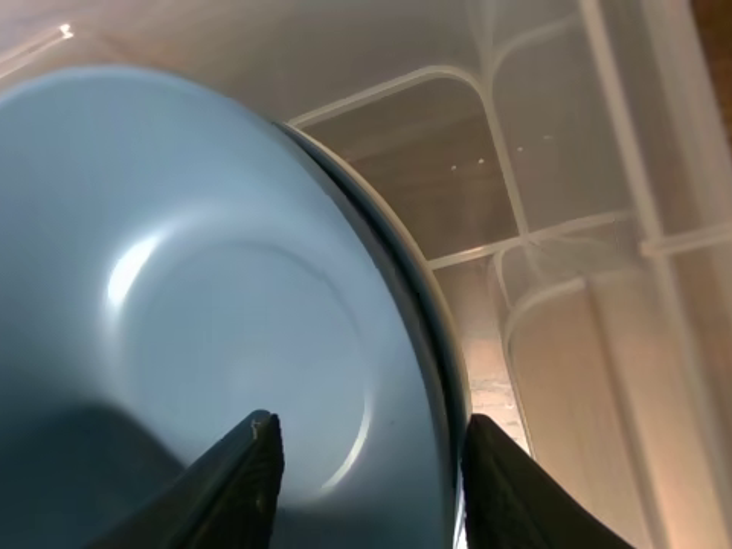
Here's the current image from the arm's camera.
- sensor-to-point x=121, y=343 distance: 0.167 metres
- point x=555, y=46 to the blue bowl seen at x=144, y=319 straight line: 0.167 metres
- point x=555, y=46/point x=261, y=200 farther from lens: point x=555, y=46
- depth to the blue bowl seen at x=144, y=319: 0.164 metres
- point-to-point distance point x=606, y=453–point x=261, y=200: 0.146 metres
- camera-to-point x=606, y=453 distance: 0.174 metres
